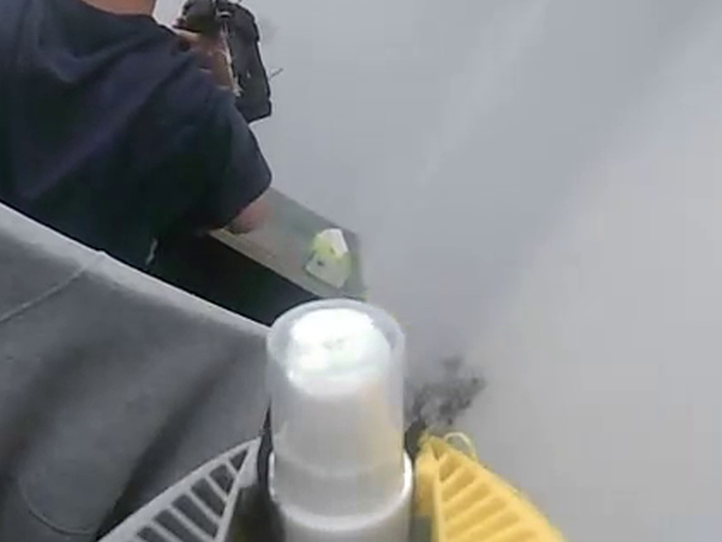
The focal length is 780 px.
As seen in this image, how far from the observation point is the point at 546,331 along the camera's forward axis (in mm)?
1571

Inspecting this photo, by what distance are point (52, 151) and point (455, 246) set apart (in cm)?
133.9

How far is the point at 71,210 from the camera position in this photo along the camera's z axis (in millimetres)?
1034

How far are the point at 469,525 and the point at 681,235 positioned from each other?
1353mm

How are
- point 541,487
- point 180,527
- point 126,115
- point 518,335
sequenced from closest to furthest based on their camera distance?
point 180,527
point 126,115
point 541,487
point 518,335

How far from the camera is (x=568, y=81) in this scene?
2080 mm

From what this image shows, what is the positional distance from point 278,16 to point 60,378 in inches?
72.22

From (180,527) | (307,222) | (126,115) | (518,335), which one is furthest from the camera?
(307,222)

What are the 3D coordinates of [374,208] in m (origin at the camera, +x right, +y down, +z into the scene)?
(0.043, -0.197, 2.460)

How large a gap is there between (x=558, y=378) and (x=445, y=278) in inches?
28.45

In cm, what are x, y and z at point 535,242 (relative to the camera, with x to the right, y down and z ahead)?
(40.9, -6.6, 181.5)

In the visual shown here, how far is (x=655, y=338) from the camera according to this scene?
4.122ft

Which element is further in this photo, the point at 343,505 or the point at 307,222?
the point at 307,222

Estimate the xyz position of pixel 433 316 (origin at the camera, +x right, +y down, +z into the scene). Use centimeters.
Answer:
(19.6, 12.4, 210.1)

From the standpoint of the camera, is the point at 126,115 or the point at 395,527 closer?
the point at 395,527

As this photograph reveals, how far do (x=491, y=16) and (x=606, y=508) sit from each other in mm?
1626

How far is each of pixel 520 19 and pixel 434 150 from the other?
446 mm

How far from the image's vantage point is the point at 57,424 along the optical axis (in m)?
0.704

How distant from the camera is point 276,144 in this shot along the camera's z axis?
2.425 m

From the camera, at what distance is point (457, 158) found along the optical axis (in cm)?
242.8

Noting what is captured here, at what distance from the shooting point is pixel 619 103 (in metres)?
1.814

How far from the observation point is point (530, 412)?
1.466 metres
